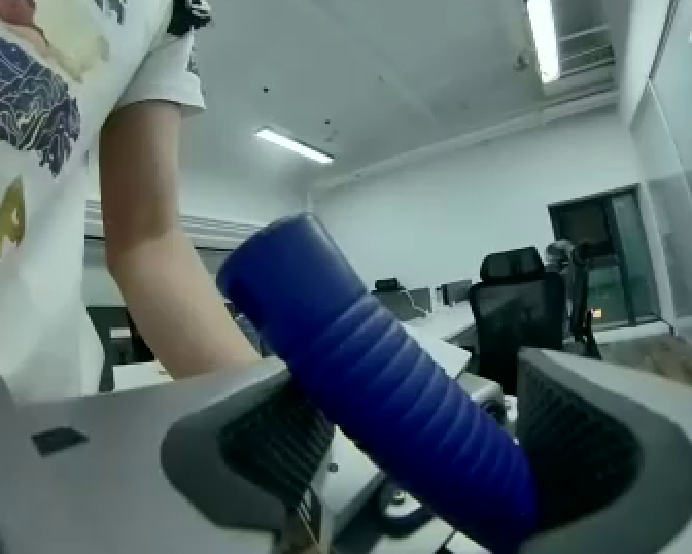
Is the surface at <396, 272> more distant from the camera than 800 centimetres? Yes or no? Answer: no
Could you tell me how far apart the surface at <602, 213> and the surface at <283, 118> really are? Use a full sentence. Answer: In the real scene, the surface at <602, 213> and the surface at <283, 118> are separated by 454 centimetres, point to point.
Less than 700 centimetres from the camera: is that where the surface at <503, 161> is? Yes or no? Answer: yes
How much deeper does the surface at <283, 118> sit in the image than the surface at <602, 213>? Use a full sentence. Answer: From the camera, the surface at <283, 118> is more distant than the surface at <602, 213> by 100 centimetres.
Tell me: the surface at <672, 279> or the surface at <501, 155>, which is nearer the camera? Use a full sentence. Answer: The surface at <672, 279> and the surface at <501, 155> differ in depth, and the closer of them is the surface at <672, 279>.
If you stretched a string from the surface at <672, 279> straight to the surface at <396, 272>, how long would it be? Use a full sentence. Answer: The distance separating the surface at <672, 279> and the surface at <396, 272> is roughly 368 centimetres.
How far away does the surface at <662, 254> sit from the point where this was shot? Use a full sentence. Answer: The surface at <662, 254> lies at roughly 237 centimetres from the camera.
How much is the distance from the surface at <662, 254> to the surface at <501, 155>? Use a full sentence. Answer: Taking depth into account, the surface at <662, 254> and the surface at <501, 155> are 241 centimetres apart.
